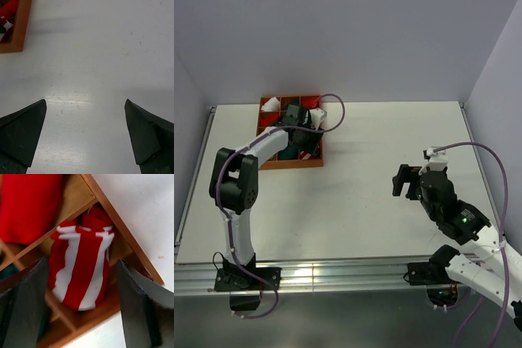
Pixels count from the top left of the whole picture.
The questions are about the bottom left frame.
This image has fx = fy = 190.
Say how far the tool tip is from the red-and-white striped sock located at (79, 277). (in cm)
1.8 centimetres
